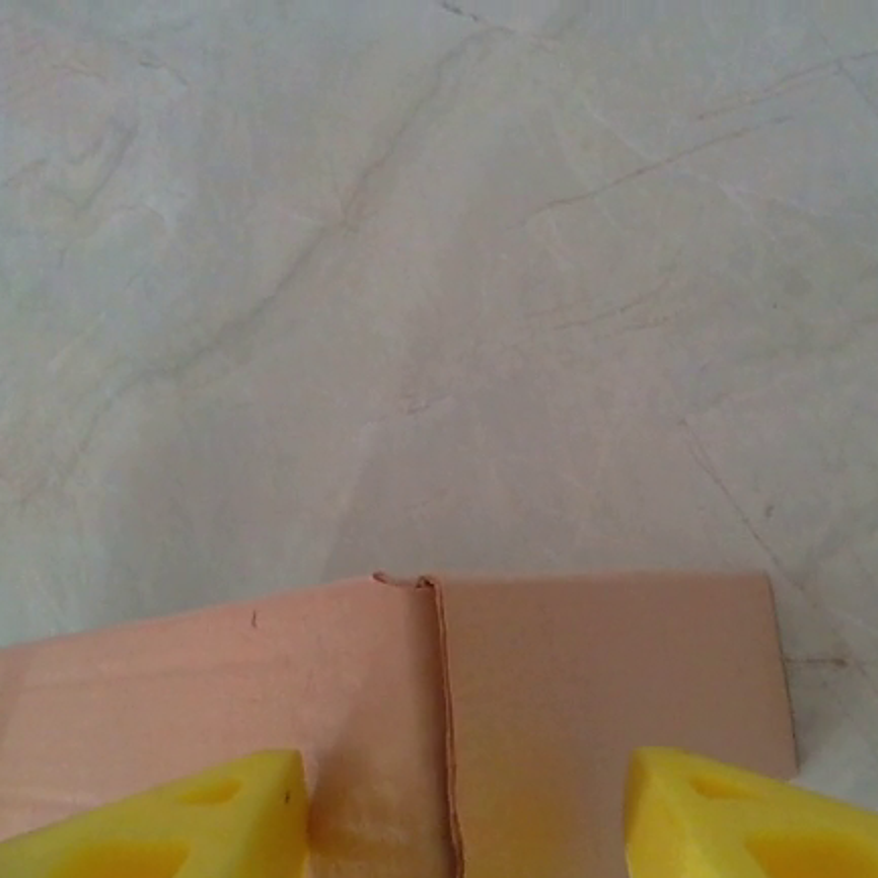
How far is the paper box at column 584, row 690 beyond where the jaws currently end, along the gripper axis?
0.013 meters.
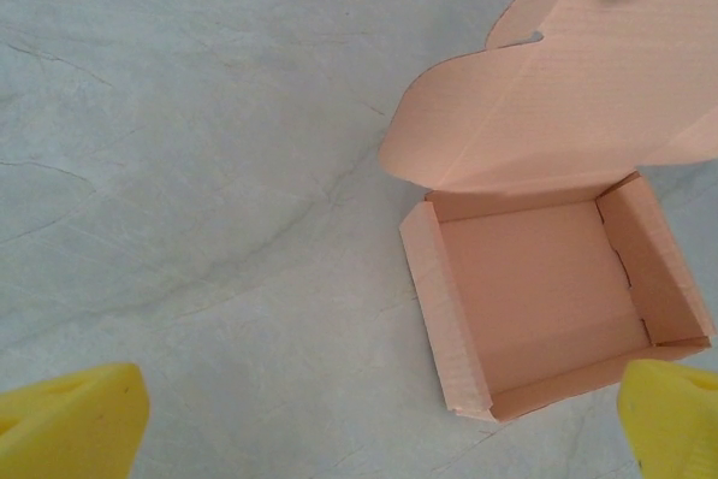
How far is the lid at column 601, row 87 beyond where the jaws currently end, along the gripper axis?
0.121 meters.
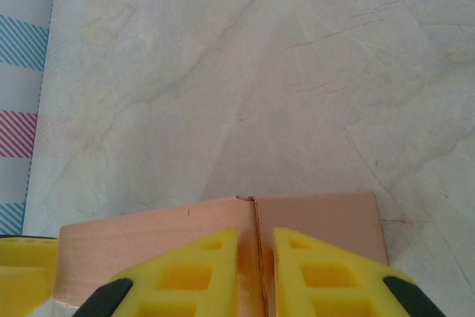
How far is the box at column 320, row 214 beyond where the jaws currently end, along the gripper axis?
0.026 meters.
